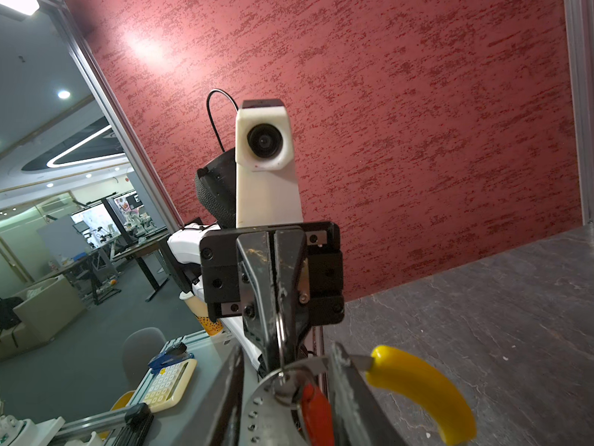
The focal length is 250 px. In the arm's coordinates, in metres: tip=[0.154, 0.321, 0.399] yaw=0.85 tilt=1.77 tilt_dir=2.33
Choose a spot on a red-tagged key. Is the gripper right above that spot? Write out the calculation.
Red-tagged key: pixel (312, 409)
Going straight down, the gripper lands at: (283, 367)
Gap right in the picture ≈ 0.005 m
Gap up in the picture ≈ -0.004 m
Picture right, in the arm's axes = (cos(yaw), sin(yaw)) = (cos(0.85), sin(0.85)) = (0.660, 0.751)
Picture up, in the arm's axes = (-sin(yaw), cos(yaw)) = (-0.751, 0.660)
Move = gap right · picture right + gap up · picture up = 0.005 · (0.660, 0.751) + (-0.004) · (-0.751, 0.660) = (0.006, 0.001) m
Target = tip + move = (0.154, 0.321) + (0.006, 0.001) = (0.160, 0.322) m
Length of the move = √(0.006² + 0.001²) = 0.006 m
Lined up (within 0.02 m)? 0.006 < 0.02, so yes
